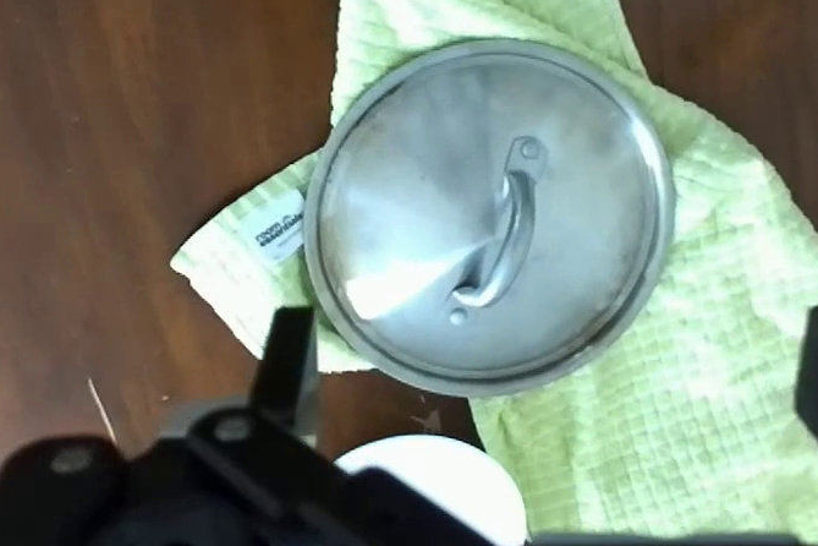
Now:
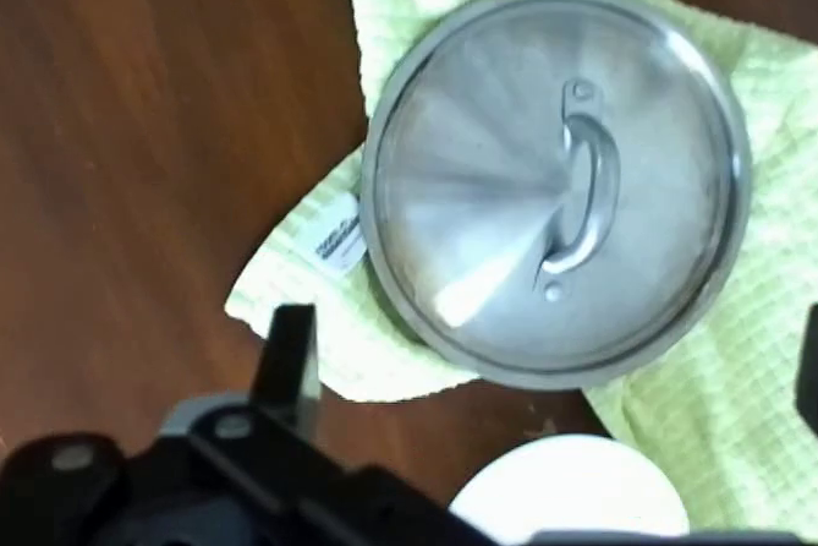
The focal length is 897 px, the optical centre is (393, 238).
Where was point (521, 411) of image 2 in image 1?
[413, 399]
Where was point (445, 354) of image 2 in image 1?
[352, 344]
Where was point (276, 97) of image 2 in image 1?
[252, 90]
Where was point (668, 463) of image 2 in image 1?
[528, 468]
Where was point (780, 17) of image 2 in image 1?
[747, 110]
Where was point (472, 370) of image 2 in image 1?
[373, 362]
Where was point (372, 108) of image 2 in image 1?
[336, 119]
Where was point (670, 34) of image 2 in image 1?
[629, 112]
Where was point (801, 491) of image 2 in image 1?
[633, 521]
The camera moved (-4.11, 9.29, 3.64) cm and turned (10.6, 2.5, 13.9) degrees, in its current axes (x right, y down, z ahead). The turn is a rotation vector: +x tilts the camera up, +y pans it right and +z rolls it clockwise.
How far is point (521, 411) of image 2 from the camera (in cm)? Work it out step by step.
Same point in image 1: (413, 399)
Lens distortion: small
Corrected for the turn = (413, 399) rotated by (-10.6, -2.5, -13.9) degrees = (435, 571)
Shift in y = 571 - 411 = 160 px
Pixels from centre = 571 - 238 = 333 px
Depth = (focal length · move down - pixels from centre · move ahead) / shift = (897 · 9.29 - 333 · 3.64) / 160 = (8333.13 - 1212.12) / 160 = 7121.01 / 160 = 44.5 cm
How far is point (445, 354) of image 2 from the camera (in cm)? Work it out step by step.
Same point in image 1: (352, 344)
Lens distortion: small
Corrected for the turn = (352, 344) rotated by (-10.6, -2.5, -13.9) degrees = (359, 529)
Shift in y = 529 - 354 = 175 px
Pixels from centre = 529 - 238 = 291 px
Depth = (focal length · move down - pixels from centre · move ahead) / shift = (897 · 9.29 - 291 · 3.64) / 175 = (8333.13 - 1059.24) / 175 = 7273.89 / 175 = 41.6 cm
